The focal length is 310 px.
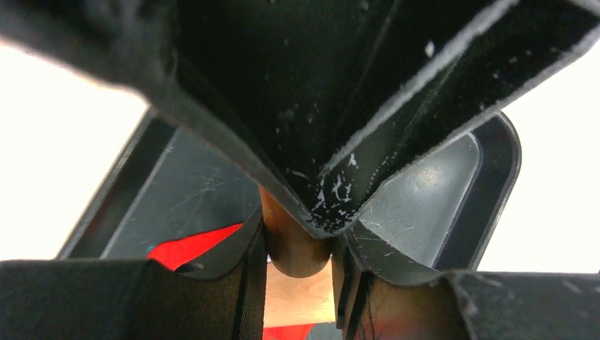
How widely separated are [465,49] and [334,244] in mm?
91

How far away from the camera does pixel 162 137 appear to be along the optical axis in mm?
207

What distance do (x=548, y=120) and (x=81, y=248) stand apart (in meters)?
0.36

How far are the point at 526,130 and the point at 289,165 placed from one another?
0.26 metres

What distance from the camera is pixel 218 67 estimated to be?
43 mm

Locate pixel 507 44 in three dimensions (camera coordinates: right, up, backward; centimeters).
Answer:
(3.5, 2.2, -5.2)

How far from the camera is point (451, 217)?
233 millimetres

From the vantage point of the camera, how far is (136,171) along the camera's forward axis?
0.652 feet

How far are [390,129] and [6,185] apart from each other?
0.835 ft

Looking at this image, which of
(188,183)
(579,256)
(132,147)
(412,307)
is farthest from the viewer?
(579,256)

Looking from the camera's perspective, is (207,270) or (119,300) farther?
(207,270)

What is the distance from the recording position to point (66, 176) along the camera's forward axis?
0.20m

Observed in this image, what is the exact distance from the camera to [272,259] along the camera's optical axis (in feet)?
0.41

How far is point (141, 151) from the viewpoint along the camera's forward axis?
196mm

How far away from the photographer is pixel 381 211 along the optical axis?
0.23 metres

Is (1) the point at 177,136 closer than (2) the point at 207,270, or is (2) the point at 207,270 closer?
(2) the point at 207,270

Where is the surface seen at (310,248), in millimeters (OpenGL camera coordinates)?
(2, -30, -116)

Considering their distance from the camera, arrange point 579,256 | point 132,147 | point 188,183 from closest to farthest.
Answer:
point 132,147
point 188,183
point 579,256

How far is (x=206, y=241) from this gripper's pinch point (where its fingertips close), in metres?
0.10

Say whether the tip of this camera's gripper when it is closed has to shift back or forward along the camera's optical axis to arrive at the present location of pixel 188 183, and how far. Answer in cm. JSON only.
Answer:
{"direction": "forward", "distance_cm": 6.4}

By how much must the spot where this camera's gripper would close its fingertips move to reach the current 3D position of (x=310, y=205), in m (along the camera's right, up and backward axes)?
(0.001, 0.011, 0.075)

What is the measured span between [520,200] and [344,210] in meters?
0.23

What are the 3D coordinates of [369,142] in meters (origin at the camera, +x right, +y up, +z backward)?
(0.014, 0.006, -0.068)

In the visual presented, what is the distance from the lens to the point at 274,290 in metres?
0.15

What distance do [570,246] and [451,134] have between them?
266 millimetres

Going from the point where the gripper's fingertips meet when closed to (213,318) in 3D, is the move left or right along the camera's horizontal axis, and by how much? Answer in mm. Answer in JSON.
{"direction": "left", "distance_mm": 16}

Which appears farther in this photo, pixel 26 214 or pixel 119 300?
pixel 26 214
